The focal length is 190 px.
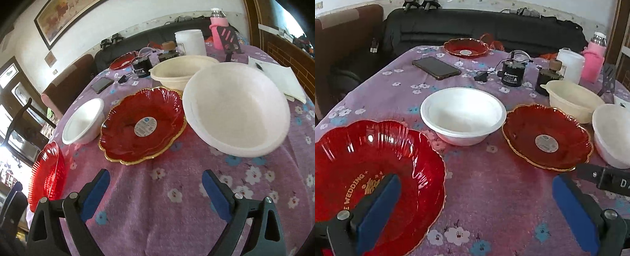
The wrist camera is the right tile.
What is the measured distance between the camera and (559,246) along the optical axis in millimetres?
172

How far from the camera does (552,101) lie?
37.4 cm

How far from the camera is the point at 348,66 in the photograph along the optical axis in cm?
109.3

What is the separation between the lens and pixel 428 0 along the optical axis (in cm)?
134.1

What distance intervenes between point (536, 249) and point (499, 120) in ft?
0.61

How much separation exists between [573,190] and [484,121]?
0.24 metres

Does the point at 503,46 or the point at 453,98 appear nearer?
the point at 453,98

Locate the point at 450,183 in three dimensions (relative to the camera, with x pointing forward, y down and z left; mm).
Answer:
(239, 73, 29)

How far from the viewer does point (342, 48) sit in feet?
3.54

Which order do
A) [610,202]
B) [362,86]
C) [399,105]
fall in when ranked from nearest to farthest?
[610,202] → [399,105] → [362,86]

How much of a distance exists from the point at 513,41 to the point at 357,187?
4.939 ft

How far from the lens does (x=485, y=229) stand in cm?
19.3

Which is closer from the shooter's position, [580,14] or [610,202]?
[610,202]

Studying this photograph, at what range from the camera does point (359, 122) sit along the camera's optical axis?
0.796ft

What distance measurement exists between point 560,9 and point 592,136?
163.4 cm

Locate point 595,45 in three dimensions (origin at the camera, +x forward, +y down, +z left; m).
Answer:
(0.497, -0.277, -0.419)

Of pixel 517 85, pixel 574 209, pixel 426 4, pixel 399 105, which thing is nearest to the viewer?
pixel 574 209

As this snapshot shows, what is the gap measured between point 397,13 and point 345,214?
1.76 metres

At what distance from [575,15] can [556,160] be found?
1.79 metres

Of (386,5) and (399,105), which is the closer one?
(399,105)

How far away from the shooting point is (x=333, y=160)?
20.9 centimetres

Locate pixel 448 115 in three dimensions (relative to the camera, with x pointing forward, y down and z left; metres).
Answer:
(0.336, -0.022, 0.043)

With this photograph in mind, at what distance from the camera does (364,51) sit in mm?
1312
